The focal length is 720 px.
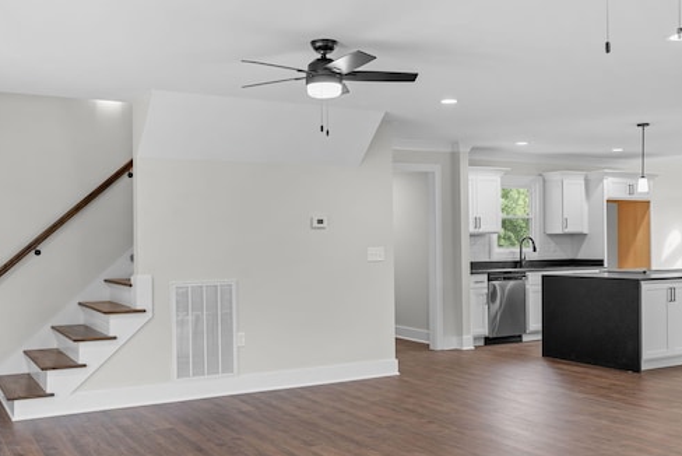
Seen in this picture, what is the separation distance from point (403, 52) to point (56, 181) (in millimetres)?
3522

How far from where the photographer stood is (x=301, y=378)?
6516 mm

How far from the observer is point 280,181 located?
6.57m

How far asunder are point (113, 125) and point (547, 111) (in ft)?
13.4

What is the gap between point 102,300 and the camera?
6671mm

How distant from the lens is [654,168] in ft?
37.3

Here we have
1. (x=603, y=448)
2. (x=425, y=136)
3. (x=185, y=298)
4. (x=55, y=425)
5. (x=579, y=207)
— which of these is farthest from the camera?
(x=579, y=207)

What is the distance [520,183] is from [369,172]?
12.9ft

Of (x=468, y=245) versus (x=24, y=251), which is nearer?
(x=24, y=251)

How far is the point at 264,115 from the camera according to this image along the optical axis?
6042 mm

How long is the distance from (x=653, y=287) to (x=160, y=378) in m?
4.69

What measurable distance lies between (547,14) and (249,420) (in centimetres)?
342

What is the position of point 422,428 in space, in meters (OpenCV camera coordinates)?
(0.57, 1.39, 4.91)

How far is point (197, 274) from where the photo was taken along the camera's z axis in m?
6.16

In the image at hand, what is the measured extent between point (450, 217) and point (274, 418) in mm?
4270

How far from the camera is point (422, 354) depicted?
8.25m

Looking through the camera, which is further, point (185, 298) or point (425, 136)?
point (425, 136)

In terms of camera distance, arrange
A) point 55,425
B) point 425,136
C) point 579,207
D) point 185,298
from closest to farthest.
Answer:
point 55,425 → point 185,298 → point 425,136 → point 579,207

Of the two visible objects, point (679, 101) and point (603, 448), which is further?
point (679, 101)

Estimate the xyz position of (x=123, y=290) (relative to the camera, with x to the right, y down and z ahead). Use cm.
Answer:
(-189, 54, 626)

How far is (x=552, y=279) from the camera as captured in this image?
7.72m

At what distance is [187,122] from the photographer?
5.85 metres

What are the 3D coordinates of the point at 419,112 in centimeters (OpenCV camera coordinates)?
(74, -108, 670)
